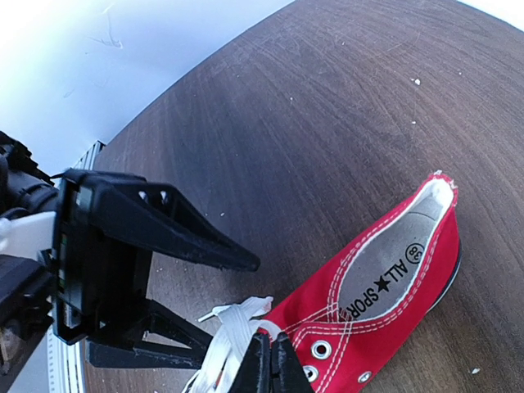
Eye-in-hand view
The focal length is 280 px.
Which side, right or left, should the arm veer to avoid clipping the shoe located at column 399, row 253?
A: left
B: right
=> A
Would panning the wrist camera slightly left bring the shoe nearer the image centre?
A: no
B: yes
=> A
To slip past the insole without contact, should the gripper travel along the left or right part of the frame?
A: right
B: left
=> B
